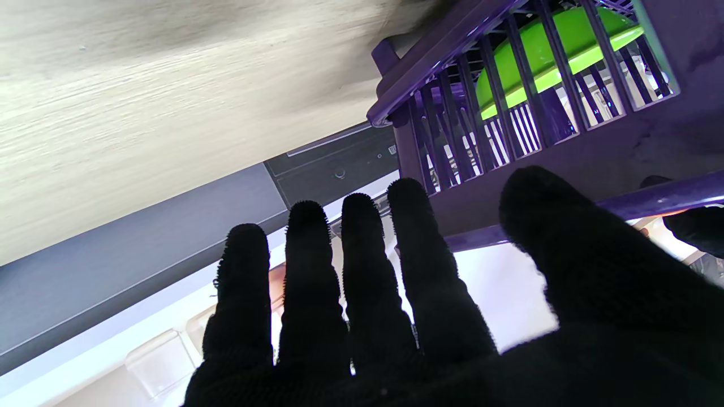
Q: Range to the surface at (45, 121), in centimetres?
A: Approx. 18.4cm
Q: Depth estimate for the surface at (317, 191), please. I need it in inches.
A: Approx. 21.9in
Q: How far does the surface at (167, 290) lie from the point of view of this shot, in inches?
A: Approx. 18.3in
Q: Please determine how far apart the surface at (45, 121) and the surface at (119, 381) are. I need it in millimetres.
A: Approx. 408mm
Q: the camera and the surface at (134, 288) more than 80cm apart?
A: Nope
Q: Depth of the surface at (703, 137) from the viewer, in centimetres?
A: Approx. 12.5cm
